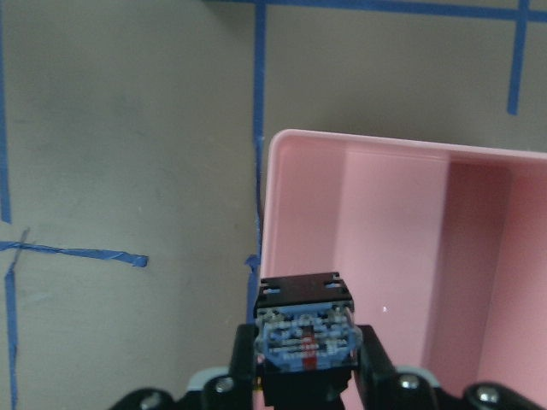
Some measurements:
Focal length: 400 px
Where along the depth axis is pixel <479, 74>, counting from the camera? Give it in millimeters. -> 362 millimeters.
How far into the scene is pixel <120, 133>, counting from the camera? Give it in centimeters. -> 36.6 centimeters.
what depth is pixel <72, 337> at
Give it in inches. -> 15.4 inches.
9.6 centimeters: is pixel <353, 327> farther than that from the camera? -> Yep.
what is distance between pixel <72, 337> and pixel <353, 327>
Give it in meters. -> 0.352 meters.
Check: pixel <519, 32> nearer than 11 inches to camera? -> Nope.
